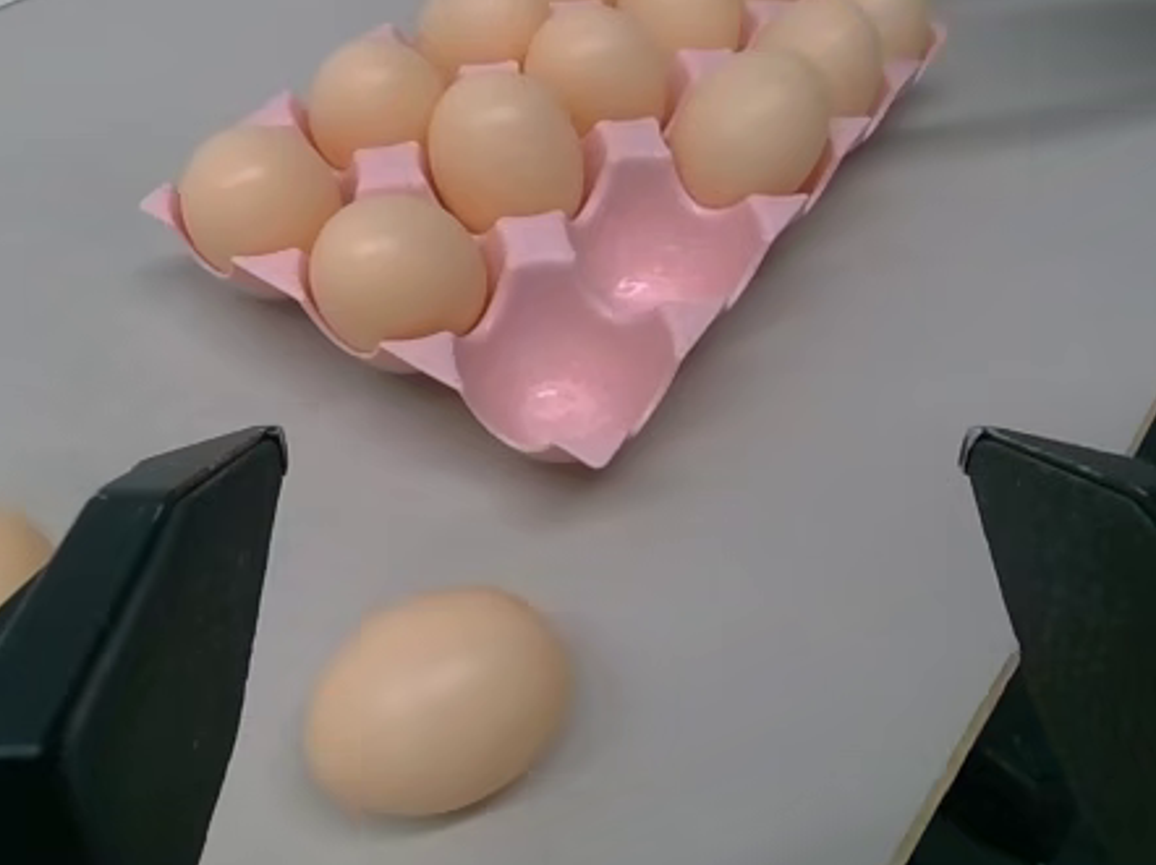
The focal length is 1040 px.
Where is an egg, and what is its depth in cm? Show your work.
Location: (443, 701)
Edges: (305, 747), (568, 660)
Size in the image = sqrt((568 - 305)^2 + (747 - 660)^2) = 277 px
True size: about 4.8 cm
Depth = focal length * true size / size in the image = 1040 * 4.8 / 277 = 18.0 cm
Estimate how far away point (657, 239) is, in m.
0.271
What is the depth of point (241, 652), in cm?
8.8
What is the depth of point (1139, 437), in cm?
25.8
